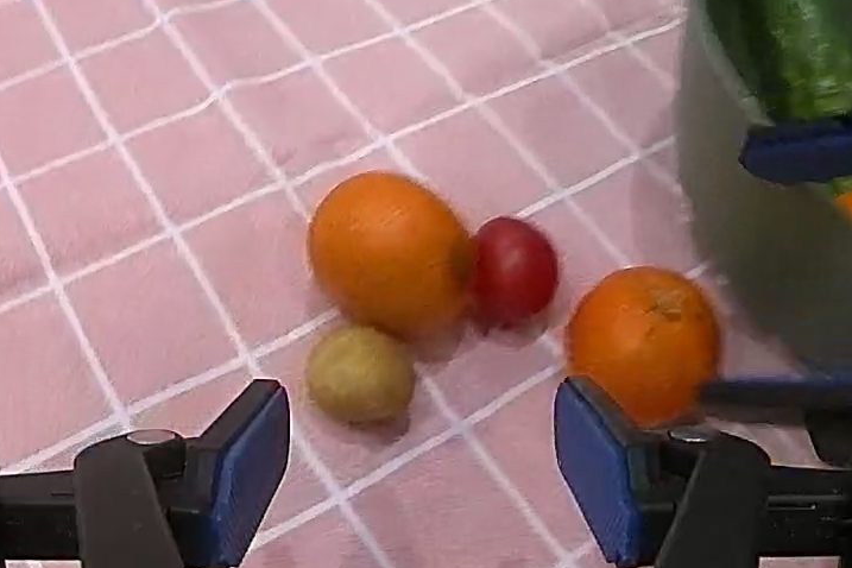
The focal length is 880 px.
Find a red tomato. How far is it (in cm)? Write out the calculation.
Position in the image: (517, 265)
Endpoints: (515, 219), (515, 324)
Span in pixels = 324 − 219 = 105 px
Physical span ≈ 3.0 cm
Distance = focal length × physical span ÷ span in pixels = 880 × 3.0 ÷ 105 = 25.1 cm
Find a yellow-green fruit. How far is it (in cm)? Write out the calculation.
Position in the image: (358, 372)
Endpoints: (305, 375), (415, 375)
Span in pixels = 415 − 305 = 110 px
Physical span ≈ 2.8 cm
Distance = focal length × physical span ÷ span in pixels = 880 × 2.8 ÷ 110 = 22.4 cm
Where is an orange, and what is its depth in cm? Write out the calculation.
Position in the image: (391, 254)
Endpoints: (309, 228), (471, 278)
Span in pixels = √((471 − 309)² + (278 − 228)²) = 170 px
Physical span ≈ 4.4 cm
Distance = focal length × physical span ÷ span in pixels = 880 × 4.4 ÷ 170 = 22.8 cm
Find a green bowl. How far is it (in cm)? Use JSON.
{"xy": [801, 265], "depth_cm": 21.9}
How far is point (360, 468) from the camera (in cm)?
22.4
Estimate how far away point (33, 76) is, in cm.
29.7
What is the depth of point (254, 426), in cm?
12.3
